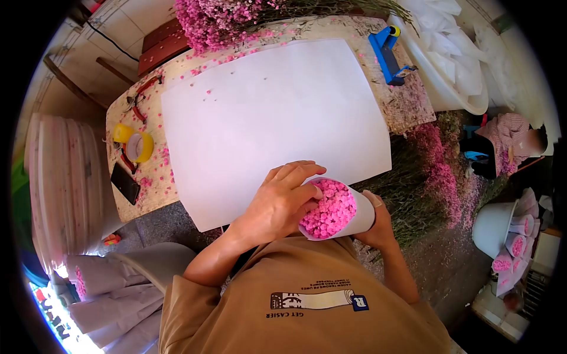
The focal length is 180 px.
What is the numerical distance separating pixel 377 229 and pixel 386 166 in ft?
0.69

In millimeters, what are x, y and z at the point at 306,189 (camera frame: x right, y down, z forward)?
(24, 8, 261)

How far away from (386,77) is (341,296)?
0.60 m

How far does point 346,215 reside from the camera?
0.910 ft

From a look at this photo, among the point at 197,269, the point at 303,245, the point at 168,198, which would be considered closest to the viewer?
the point at 197,269

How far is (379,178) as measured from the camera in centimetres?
103.1

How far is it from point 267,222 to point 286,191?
51 mm

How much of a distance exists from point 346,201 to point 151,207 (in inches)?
21.40

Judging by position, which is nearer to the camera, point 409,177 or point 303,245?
point 303,245

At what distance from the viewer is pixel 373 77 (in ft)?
1.49

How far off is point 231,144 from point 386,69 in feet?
1.71

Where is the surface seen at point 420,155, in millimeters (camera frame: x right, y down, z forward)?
(873, -188, 978)

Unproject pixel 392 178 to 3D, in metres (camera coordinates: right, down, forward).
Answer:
(0.641, -0.035, 1.007)

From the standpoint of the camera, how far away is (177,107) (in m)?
0.41

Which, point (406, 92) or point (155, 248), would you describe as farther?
point (155, 248)

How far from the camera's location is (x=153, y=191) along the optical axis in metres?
0.43

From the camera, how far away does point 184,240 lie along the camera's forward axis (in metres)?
1.09

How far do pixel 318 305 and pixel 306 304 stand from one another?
0.051 feet

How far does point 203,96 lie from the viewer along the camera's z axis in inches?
16.28

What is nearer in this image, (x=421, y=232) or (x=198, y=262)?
(x=198, y=262)

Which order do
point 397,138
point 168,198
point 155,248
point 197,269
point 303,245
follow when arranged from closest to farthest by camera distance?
point 197,269 < point 303,245 < point 168,198 < point 155,248 < point 397,138

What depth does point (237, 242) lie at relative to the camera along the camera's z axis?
0.26 metres

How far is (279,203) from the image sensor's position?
24.1 cm
